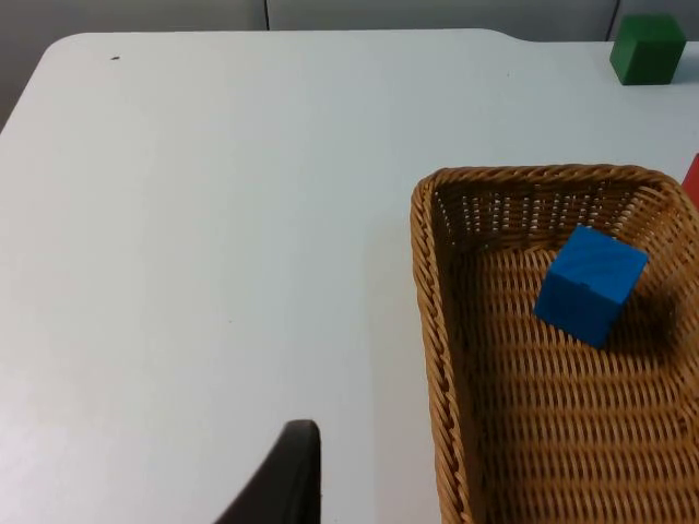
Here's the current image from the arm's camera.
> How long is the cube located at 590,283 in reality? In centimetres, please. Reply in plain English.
Looks like 7.2 centimetres.
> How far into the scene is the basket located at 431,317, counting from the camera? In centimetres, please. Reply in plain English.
It's about 41.5 centimetres away.
